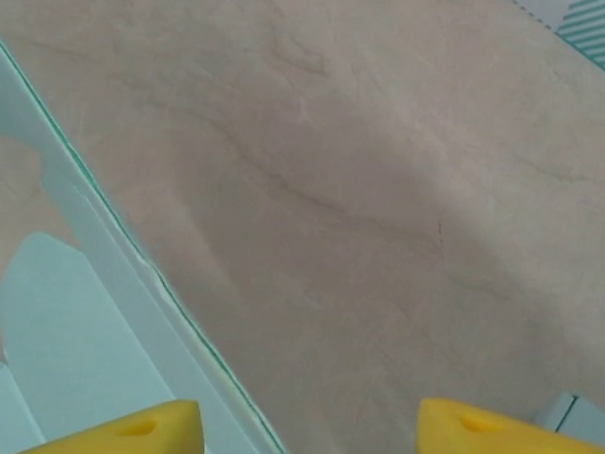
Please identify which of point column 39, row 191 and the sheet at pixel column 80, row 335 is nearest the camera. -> sheet at pixel column 80, row 335
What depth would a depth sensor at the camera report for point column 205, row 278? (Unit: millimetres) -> 376
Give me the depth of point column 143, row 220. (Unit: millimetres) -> 401
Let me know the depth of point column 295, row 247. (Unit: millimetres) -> 390
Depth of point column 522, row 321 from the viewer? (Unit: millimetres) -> 361
